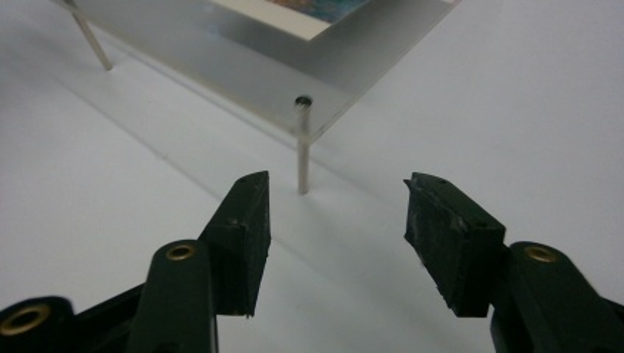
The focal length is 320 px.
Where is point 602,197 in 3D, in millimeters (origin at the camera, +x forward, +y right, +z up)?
(174, 159, -12)

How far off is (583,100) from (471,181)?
101 mm

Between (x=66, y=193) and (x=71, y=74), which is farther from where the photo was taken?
(x=71, y=74)

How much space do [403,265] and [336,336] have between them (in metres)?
0.05

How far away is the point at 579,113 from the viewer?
0.20 m

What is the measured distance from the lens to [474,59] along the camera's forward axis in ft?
0.78

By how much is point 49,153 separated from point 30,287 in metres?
0.10

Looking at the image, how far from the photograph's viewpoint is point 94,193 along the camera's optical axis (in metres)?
0.21

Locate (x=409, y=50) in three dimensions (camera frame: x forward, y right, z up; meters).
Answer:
(0.249, 0.077, 0.098)

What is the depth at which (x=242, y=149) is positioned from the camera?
215mm

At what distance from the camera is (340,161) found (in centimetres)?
20.3

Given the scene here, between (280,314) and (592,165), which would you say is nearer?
(280,314)

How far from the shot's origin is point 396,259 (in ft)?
0.55

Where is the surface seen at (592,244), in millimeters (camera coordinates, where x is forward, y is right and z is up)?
(162, 143, -35)

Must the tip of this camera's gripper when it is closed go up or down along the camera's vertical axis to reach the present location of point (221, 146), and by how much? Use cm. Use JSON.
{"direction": "up", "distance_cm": 2.7}

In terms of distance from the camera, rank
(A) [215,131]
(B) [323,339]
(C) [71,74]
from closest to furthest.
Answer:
(B) [323,339] → (A) [215,131] → (C) [71,74]

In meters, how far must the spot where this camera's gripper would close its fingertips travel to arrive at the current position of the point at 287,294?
0.08

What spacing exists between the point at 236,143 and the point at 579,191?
20.7 cm

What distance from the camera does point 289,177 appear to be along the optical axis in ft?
0.66

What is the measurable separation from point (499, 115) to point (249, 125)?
0.17 metres

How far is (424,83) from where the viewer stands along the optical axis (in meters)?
0.23

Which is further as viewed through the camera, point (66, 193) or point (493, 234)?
point (66, 193)

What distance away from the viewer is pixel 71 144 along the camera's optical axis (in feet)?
0.77

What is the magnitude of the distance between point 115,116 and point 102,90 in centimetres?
3.8

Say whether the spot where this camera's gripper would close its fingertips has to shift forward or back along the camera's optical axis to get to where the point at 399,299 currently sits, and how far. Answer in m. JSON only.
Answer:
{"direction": "forward", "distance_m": 0.046}

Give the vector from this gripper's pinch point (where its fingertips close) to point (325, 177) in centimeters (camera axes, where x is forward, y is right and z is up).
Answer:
(8.5, 0.0, 0.6)

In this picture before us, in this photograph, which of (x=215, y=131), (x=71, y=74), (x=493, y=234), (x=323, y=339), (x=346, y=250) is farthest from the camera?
(x=71, y=74)
